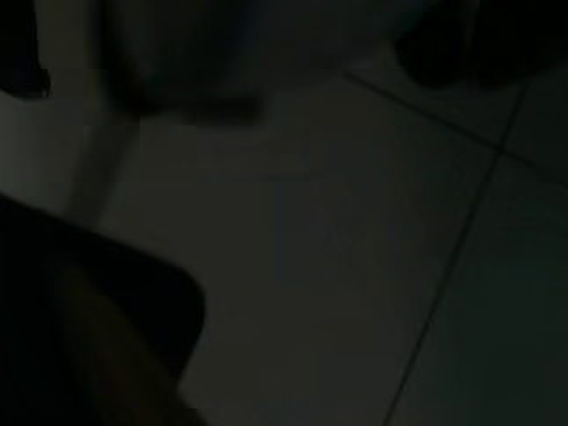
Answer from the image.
The z-distance from the camera to the spot at pixel (230, 27) is 0.144 m.
The scene depth at the spot at pixel (529, 136) is 0.674 m.
In this image, the depth of the spot at pixel (407, 359) is roughly 0.674 m.
The spot at pixel (512, 154) has a depth from the camera of 0.672 m.
